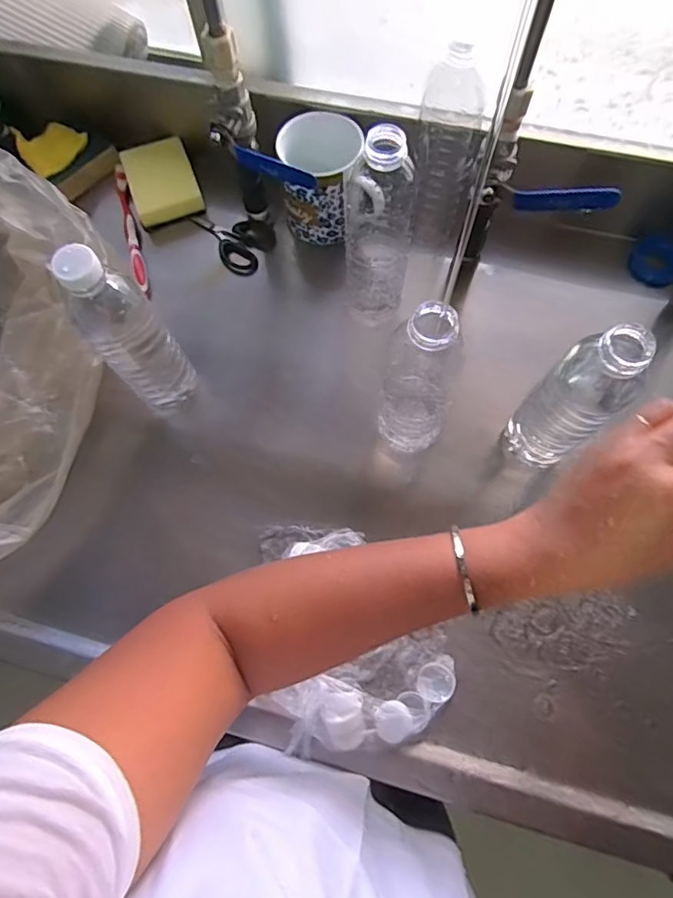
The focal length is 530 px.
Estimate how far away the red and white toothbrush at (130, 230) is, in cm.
62.0
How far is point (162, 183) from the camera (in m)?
0.615
